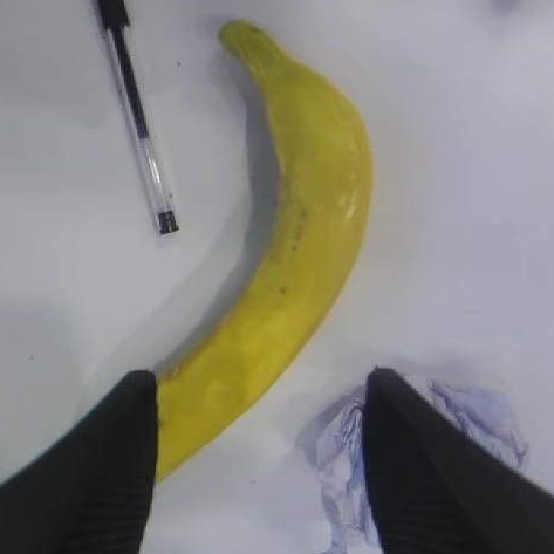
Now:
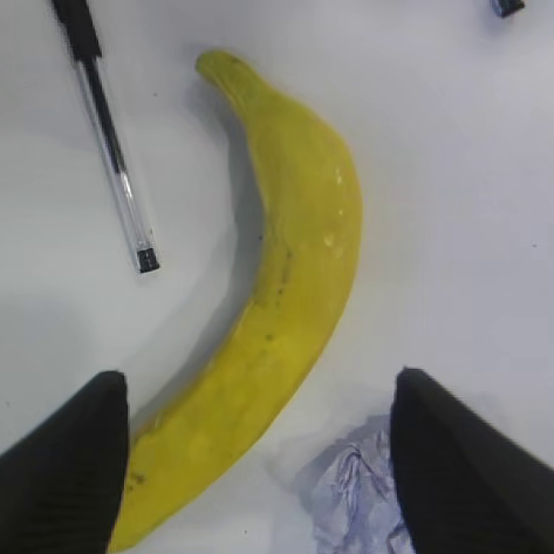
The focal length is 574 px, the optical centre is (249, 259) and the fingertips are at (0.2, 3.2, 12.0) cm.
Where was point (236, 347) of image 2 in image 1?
[251, 300]
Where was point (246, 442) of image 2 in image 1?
[260, 388]
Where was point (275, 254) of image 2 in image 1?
[290, 213]
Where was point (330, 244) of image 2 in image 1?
[342, 204]
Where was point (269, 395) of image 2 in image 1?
[282, 344]
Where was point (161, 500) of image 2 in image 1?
[179, 444]
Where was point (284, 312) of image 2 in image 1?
[297, 267]
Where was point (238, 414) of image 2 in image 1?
[252, 362]
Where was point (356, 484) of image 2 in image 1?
[359, 434]
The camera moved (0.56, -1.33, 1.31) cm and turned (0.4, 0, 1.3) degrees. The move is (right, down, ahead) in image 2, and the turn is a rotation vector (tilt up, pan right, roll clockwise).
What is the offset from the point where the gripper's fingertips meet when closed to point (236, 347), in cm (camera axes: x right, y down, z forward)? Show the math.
In image 1: (251, 300)
Lens distortion: small
Corrected for the turn = (251, 300) rotated by (-0.4, 0, -1.3) degrees = (252, 304)
Shift in y = 304 - 347 = -43 px
Pixels from centre = 304 - 259 = 45 px
Depth = (focal length × move down - pixels from centre × move ahead) / shift = (574 × (-1.33) - 45 × 1.31) / (-43) = (-763.42 - 58.95) / (-43) = -822.37 / (-43) = 19.1 cm
Right of the camera = (x - centre x) × depth / focal length = (236 - 249) × 19.1 / 574 = -0.4 cm
Down from the camera = (y - centre y) × depth / focal length = (347 - 259) × 19.1 / 574 = 2.9 cm
From the fingertips = (right, down, depth) - fingertips = (-0.4, 2.9, 19.1) - (0.2, 3.2, 12.0) = (-0.6, -0.3, 7.1) cm
Between the fingers? no
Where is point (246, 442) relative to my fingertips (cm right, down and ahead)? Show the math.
In image 1: (260, 388)
Lens distortion: small
Corrected for the turn = (260, 388) rotated by (-0.4, 0, -1.3) degrees = (263, 392)
Shift in y = 392 - 442 = -50 px
Pixels from centre = 392 - 259 = 133 px
Depth = (focal length × move down - pixels from centre × move ahead) / shift = (574 × (-1.33) - 133 × 1.31) / (-50) = (-763.42 - 174.23) / (-50) = -937.65 / (-50) = 18.8 cm
Right of the camera = (x - centre x) × depth / focal length = (246 - 249) × 18.8 / 574 = -0.1 cm
Down from the camera = (y - centre y) × depth / focal length = (442 - 259) × 18.8 / 574 = 6.0 cm
From the fingertips = (right, down, depth) - fingertips = (-0.1, 6.0, 18.8) - (0.2, 3.2, 12.0) = (-0.3, 2.8, 6.8) cm
Between the fingers? no
